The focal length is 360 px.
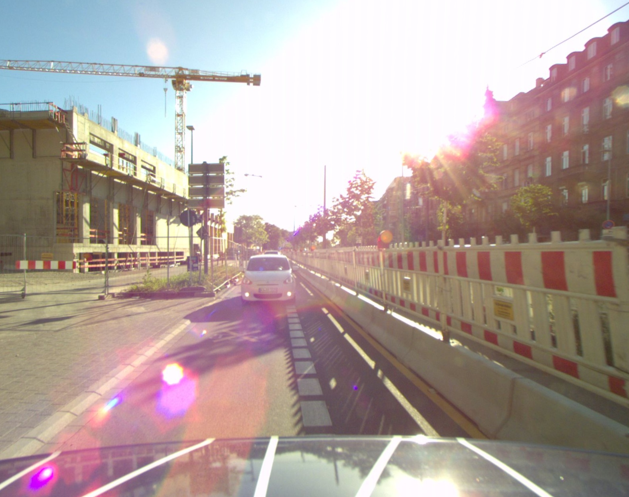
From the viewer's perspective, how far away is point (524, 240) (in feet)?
137

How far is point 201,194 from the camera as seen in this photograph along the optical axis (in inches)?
677

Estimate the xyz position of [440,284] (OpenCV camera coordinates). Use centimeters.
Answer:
(134, 39, 415)

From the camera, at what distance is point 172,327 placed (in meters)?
7.82

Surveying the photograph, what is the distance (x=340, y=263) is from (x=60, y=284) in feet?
50.4

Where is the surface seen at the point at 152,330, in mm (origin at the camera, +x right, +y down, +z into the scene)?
(-3497, 1755, 7394)

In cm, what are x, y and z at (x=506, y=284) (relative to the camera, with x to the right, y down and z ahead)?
(151, 29, 311)

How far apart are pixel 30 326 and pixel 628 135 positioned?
43319 mm

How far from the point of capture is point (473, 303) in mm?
3454

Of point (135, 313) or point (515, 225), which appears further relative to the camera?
point (515, 225)

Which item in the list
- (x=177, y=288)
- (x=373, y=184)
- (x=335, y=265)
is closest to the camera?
(x=335, y=265)

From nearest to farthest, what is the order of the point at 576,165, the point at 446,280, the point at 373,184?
the point at 446,280, the point at 373,184, the point at 576,165

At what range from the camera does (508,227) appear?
4032cm

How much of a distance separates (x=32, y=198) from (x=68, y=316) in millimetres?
20477

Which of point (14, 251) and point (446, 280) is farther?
point (14, 251)

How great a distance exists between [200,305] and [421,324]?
6201mm

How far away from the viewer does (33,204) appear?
23.2m

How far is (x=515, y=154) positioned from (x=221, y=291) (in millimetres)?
46232

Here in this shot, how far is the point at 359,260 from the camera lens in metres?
7.79

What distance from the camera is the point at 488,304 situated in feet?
10.6

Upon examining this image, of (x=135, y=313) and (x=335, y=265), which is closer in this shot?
(x=135, y=313)

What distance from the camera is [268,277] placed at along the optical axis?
35.3 feet

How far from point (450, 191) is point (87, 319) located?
33.9 feet
